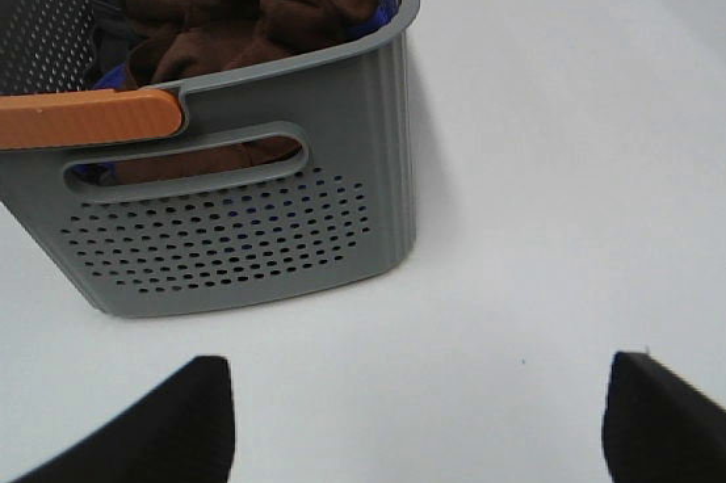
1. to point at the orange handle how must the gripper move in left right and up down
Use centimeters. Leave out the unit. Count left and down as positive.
+13.8, -1.7
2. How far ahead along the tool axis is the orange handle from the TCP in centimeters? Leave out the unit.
18.5
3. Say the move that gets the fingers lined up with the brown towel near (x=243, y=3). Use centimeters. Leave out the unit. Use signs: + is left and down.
+11.5, -5.9
